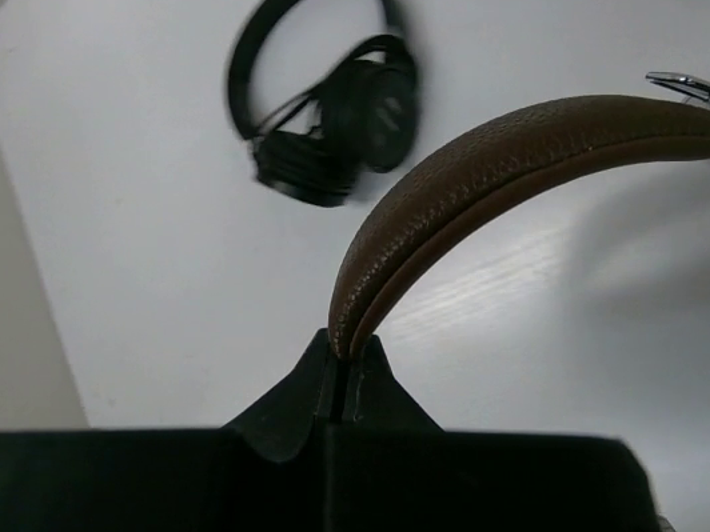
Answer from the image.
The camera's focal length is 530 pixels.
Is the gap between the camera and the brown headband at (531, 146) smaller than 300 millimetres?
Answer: Yes
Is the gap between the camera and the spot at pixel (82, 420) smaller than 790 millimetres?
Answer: Yes
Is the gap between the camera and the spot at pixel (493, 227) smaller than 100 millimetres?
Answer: No
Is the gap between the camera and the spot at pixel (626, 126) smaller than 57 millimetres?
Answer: No
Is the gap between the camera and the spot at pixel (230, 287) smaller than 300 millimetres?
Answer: No
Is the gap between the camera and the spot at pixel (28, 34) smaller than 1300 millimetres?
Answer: Yes
